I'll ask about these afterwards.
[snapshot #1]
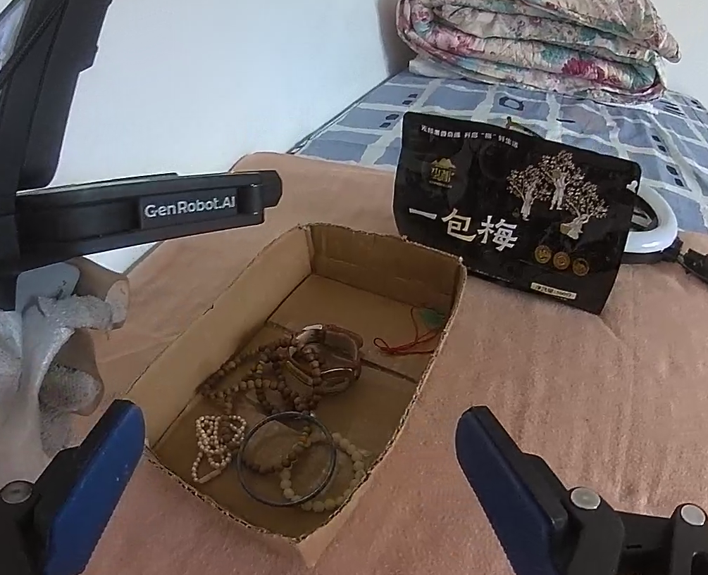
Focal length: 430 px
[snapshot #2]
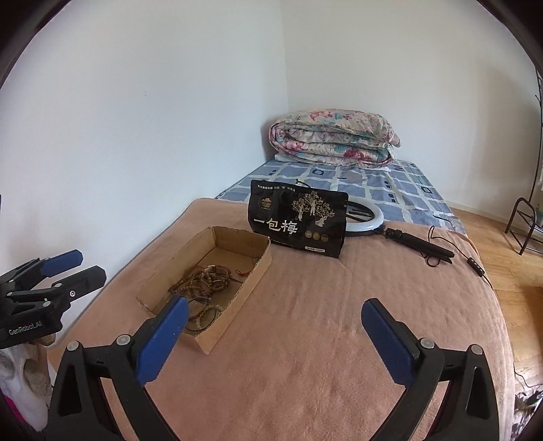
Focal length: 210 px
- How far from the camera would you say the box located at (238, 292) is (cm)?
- Around 32.1 cm
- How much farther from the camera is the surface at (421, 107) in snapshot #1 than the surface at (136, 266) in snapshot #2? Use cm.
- 40.4 cm
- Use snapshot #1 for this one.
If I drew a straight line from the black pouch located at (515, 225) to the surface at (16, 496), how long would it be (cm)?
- Around 41.0 cm
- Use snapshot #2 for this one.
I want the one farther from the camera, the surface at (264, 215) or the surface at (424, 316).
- The surface at (264, 215)
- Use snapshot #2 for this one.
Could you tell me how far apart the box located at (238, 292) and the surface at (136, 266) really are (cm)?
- Around 33.6 cm
